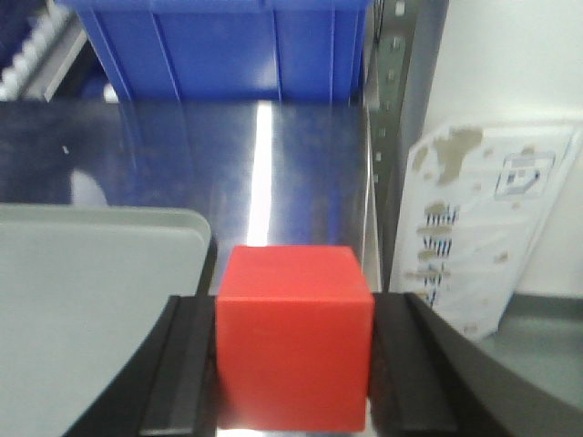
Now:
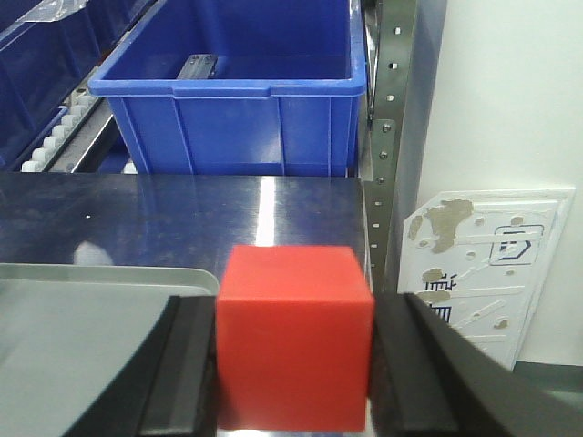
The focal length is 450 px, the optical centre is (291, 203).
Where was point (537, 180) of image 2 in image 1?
[554, 107]
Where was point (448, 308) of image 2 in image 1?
[449, 242]
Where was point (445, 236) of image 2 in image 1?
[451, 167]
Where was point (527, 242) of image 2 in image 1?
[536, 173]
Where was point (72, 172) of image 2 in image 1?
[47, 98]
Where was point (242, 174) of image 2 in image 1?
[235, 99]
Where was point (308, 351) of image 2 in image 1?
moved
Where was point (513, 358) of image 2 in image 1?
[510, 290]
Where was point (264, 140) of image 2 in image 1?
[258, 60]
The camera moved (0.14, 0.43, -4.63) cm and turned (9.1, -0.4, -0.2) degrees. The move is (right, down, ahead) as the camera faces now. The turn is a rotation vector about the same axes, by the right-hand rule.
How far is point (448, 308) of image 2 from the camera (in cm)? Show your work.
Same point in image 1: (449, 242)
Lens distortion: small
With the camera's turn undone = (449, 242) rotated by (-9.1, 0.4, 0.2) degrees = (457, 316)
Parallax in x = 457 - 448 = 9 px, too small to triangulate
Estimated depth: about 102.0 cm
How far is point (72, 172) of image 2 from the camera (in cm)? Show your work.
Same point in image 1: (47, 98)
Lens distortion: small
With the camera's turn undone = (47, 98) rotated by (-9.1, 0.4, 0.2) degrees = (57, 171)
Parallax in x = 57 - 72 = -15 px
Pixels from centre = 57 - 291 = -234 px
Depth = (focal length * move right - pixels from centre * move ahead) / parallax = (450 * 0.14 - (-234) * (-4.63)) / (-15) = (63 - 1083.42) / (-15) = -1020.42 / (-15) = 68.0 cm
